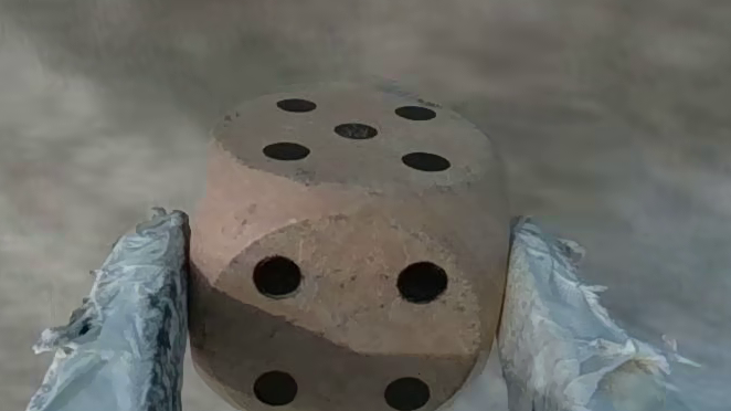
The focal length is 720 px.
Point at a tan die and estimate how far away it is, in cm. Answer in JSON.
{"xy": [349, 255], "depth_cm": 12.2}
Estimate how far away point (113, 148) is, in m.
0.25
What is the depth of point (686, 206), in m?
0.21
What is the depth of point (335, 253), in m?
0.12
